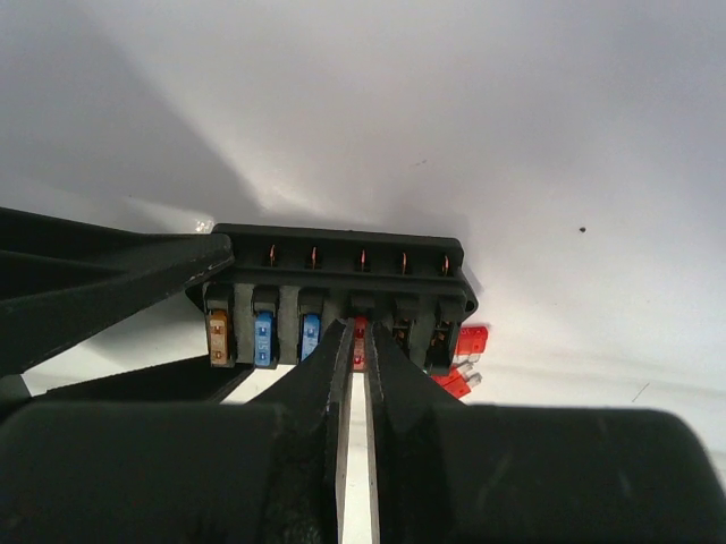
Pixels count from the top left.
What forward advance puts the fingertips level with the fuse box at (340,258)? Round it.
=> Approx. 3 centimeters.
